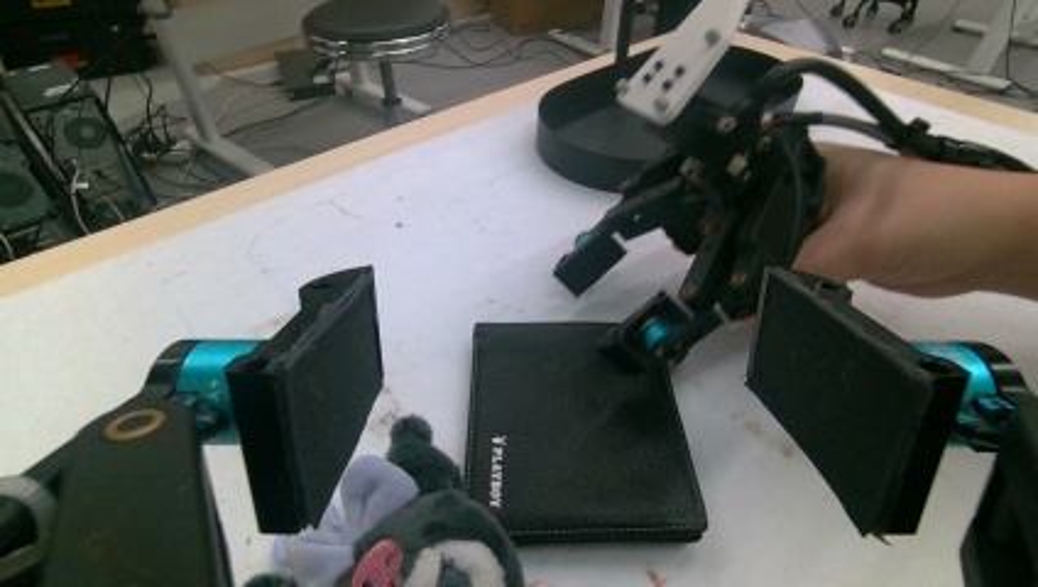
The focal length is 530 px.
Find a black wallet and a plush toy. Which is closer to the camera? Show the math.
Black wallet: pixel (578, 458), depth ≈ 22.4 cm
Plush toy: pixel (410, 536), depth ≈ 15.9 cm
Depths: 15.9 < 22.4
Closer: plush toy
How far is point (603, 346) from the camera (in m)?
0.263
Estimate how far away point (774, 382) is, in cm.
9.7
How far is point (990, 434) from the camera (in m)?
0.071
